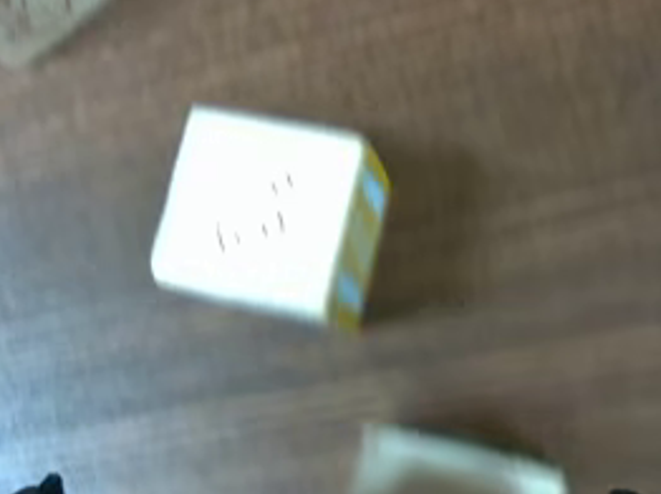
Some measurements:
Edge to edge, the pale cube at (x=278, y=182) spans 0.04 meters.
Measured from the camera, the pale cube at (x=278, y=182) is 0.13 meters away.
